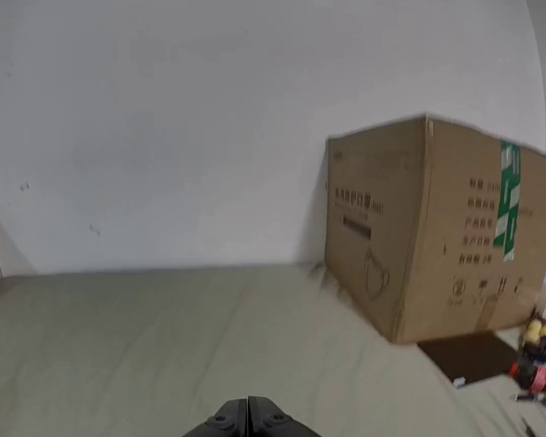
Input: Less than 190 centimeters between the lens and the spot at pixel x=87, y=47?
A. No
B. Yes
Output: B. Yes
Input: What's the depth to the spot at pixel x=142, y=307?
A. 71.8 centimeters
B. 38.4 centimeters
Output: A. 71.8 centimeters
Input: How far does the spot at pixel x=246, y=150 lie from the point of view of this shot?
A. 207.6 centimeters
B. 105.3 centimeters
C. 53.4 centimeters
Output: B. 105.3 centimeters
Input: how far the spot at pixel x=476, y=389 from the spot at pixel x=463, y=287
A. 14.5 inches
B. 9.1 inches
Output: B. 9.1 inches
